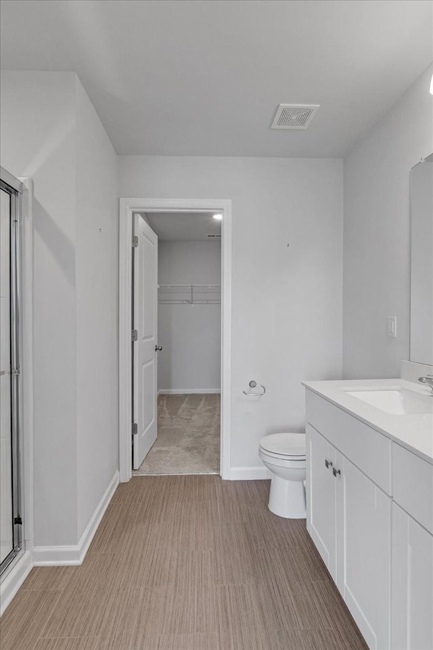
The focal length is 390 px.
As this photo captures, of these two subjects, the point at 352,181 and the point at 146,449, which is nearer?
the point at 352,181

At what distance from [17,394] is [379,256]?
6.94 ft

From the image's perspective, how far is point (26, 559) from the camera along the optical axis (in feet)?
6.17

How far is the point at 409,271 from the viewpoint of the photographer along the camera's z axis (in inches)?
80.2

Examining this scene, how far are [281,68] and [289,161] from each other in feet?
3.61

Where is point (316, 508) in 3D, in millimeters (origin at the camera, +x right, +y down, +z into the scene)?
(474, 864, 1858)

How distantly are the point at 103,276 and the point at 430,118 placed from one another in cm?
194

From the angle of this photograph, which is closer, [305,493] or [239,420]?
[305,493]

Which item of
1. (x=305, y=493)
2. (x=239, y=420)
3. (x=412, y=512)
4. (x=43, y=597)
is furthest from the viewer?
(x=239, y=420)

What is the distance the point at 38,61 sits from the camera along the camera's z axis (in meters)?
1.84

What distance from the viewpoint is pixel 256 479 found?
2934 millimetres

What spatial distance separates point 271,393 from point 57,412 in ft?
5.14

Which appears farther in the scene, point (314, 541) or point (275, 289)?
point (275, 289)

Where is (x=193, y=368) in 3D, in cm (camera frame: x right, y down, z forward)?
(-36, 68, 615)

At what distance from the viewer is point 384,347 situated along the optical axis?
91.1 inches

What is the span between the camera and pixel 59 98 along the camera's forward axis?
1.91 metres

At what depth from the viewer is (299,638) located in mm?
1495

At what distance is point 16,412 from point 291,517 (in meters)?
1.67

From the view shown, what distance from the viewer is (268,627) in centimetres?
155

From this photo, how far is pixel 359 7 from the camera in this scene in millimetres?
1477

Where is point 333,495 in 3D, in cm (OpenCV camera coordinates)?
(48, 70, 162)

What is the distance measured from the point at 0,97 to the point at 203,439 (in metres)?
3.09

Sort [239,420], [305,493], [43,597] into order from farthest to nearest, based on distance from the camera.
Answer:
[239,420], [305,493], [43,597]
